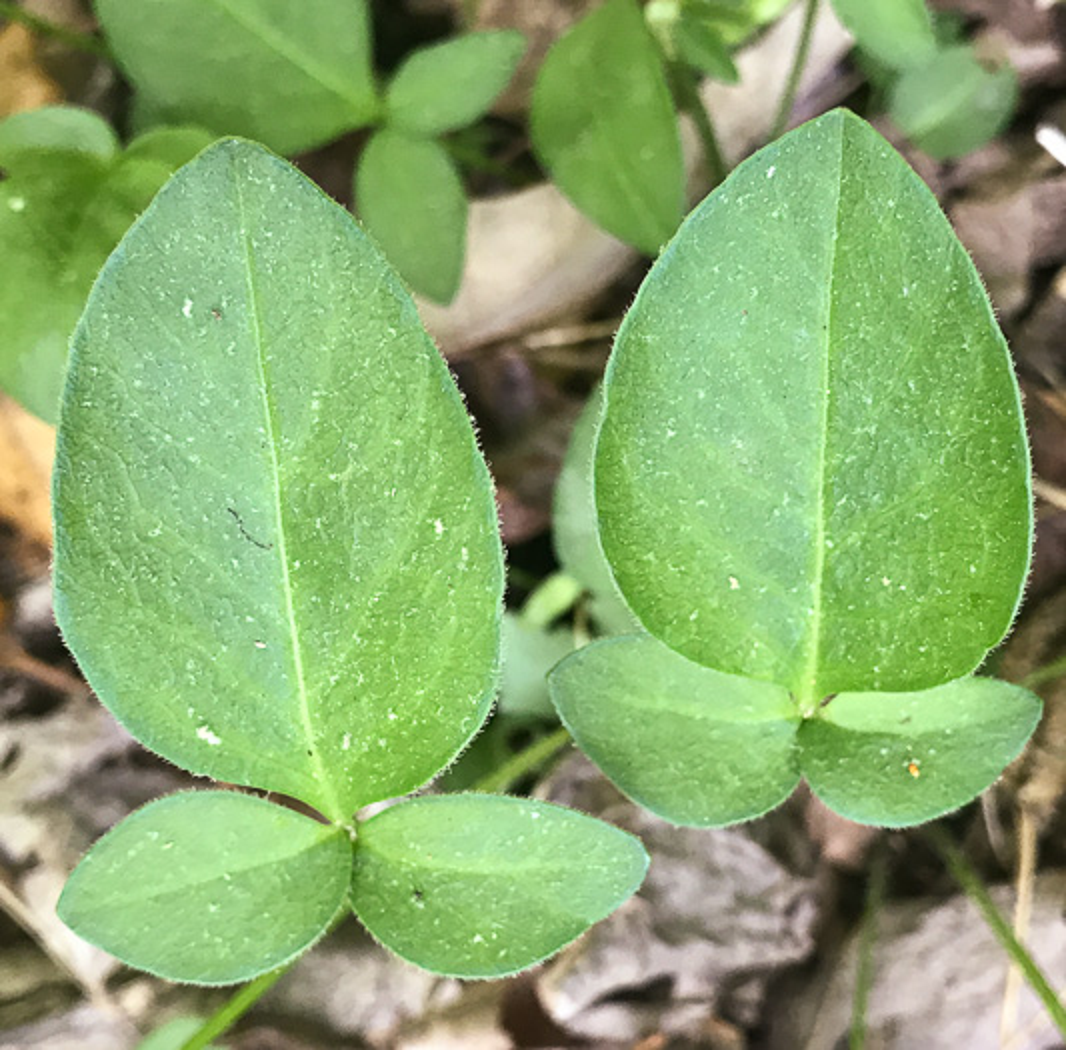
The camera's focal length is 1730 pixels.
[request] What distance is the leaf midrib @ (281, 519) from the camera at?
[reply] About 11.0cm
